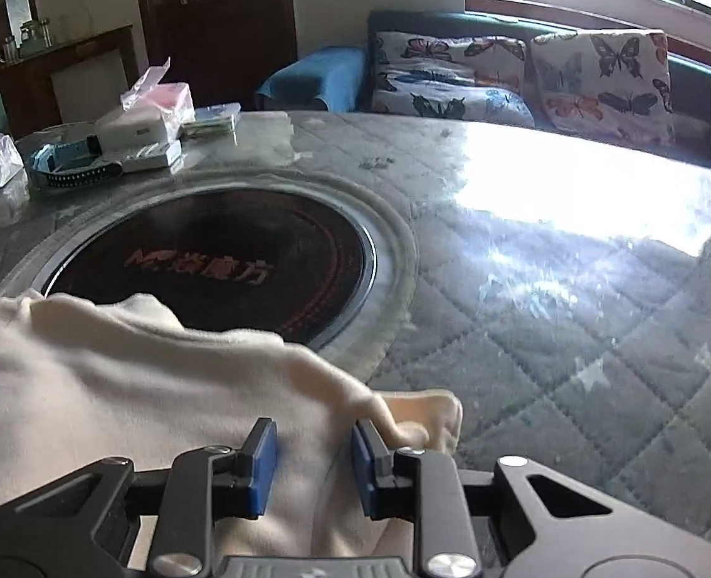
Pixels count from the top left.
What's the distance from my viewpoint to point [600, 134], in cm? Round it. ~155 centimetres
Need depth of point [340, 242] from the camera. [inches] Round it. ~13 inches
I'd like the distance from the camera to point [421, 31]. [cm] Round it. ~173 centimetres
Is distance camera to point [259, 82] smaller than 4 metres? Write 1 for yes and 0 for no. 1
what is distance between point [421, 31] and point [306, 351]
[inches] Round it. ~76 inches
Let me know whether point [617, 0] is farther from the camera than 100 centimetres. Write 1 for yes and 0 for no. 1
